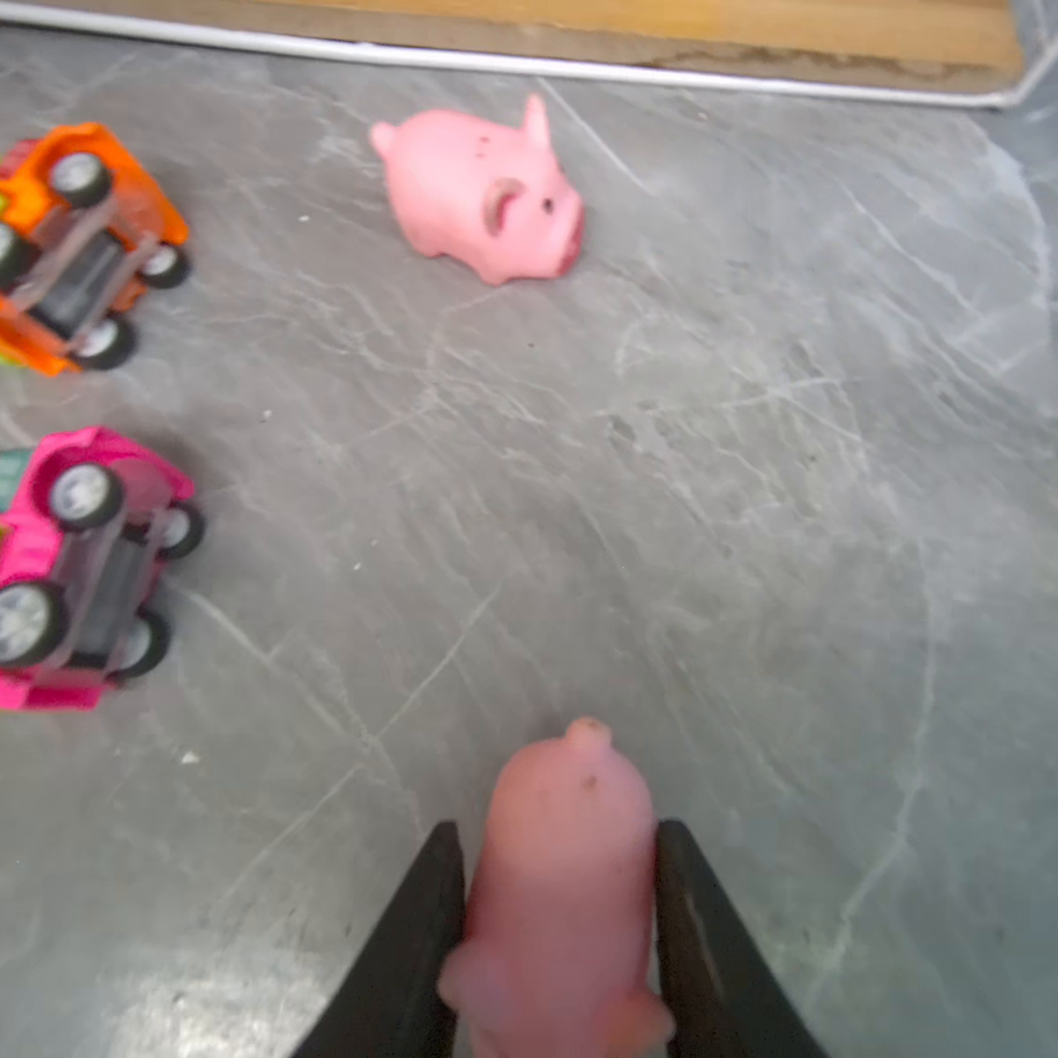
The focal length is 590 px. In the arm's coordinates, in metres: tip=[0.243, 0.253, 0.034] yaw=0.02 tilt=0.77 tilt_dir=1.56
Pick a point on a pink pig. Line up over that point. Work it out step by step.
Pink pig: at (559, 879)
Where the gripper would land: (551, 850)
Offset right in the image ~ 0.001 m
Offset up in the image ~ -0.001 m
Image right, in the arm's axes = (cos(yaw), sin(yaw)) = (cos(0.02), sin(0.02)) = (1.000, 0.020)
Image up, in the arm's axes = (-sin(yaw), cos(yaw)) = (-0.020, 1.000)
Move = offset right * image right + offset up * image up = 0.001 * (1.000, 0.020) + (-0.001) * (-0.020, 1.000) = (0.001, -0.001) m
Target = tip + move = (0.243, 0.253) + (0.001, -0.001) = (0.244, 0.252) m
Length of the move = sqrt(0.001**2 + (-0.001)**2) = 0.001 m
Lined up before the move (within 0.02 m)? 0.001 < 0.02, so yes
